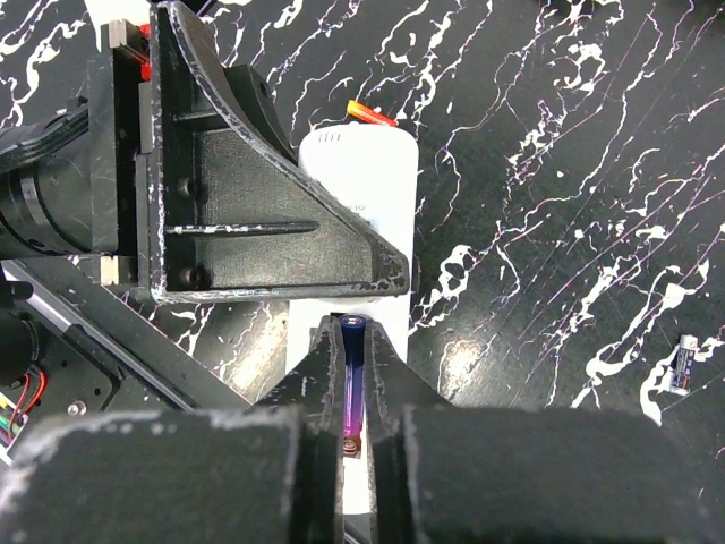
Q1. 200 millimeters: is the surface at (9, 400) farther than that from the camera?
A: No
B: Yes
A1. B: Yes

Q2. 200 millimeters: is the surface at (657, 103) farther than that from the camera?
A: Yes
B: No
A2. A: Yes

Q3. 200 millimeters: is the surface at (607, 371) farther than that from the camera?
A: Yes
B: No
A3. A: Yes

